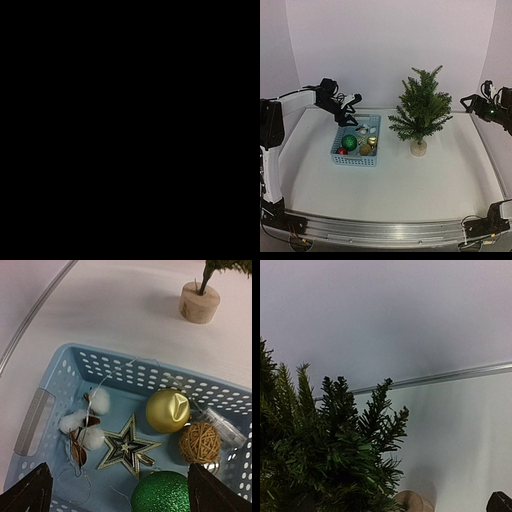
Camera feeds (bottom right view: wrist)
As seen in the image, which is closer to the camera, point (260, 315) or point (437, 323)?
point (437, 323)

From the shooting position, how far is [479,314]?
437 millimetres

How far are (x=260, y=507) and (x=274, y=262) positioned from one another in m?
0.568

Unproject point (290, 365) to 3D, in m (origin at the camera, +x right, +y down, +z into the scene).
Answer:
(-0.384, -0.084, 0.829)

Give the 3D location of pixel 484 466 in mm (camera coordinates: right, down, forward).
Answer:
(182, 150, 362)

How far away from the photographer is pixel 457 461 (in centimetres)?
40.3

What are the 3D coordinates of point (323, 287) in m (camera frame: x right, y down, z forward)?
(-0.158, -0.246, 0.500)

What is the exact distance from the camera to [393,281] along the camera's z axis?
0.443m

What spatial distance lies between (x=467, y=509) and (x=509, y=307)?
16.18 inches

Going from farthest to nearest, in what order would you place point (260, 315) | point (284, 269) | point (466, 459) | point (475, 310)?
point (260, 315) > point (284, 269) > point (475, 310) > point (466, 459)

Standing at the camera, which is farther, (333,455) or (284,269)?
(284,269)

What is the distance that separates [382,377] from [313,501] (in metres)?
0.627

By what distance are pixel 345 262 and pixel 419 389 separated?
14.84 inches

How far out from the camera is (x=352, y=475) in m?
0.168

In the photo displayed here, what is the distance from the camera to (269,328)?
2.244ft

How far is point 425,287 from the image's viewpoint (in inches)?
16.98

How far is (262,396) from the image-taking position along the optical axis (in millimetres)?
173

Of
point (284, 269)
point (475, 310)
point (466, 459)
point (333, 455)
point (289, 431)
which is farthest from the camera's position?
point (284, 269)

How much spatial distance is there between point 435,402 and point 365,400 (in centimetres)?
25.9

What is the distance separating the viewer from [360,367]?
0.710 m

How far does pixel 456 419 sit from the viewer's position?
1.538 ft

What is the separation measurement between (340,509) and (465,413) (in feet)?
1.232

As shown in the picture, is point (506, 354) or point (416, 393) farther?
point (416, 393)
